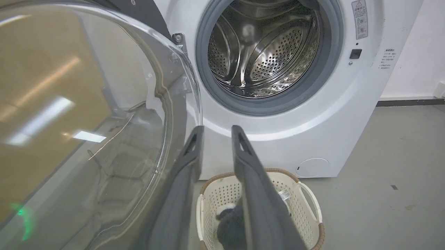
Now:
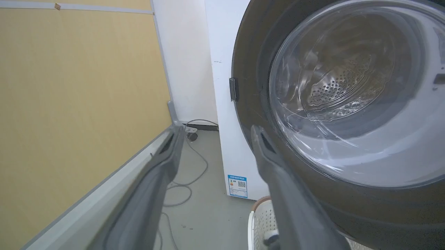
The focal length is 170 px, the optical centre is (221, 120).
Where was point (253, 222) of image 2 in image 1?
[202, 204]
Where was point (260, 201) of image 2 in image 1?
[210, 181]
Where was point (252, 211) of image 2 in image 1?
[201, 194]
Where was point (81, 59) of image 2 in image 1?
out of view
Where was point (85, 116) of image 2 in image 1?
out of view
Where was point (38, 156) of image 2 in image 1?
out of view
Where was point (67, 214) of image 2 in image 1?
out of view
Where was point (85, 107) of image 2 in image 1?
out of view
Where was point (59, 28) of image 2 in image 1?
out of view
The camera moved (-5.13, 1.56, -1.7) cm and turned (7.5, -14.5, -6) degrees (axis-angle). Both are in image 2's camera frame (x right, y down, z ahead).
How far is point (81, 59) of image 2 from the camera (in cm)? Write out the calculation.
Same point in image 1: out of view, so can't triangulate
Estimated depth ≈ 64.2 cm
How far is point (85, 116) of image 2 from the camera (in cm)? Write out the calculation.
Same point in image 1: out of view, so can't triangulate
Estimated depth ≈ 68.0 cm
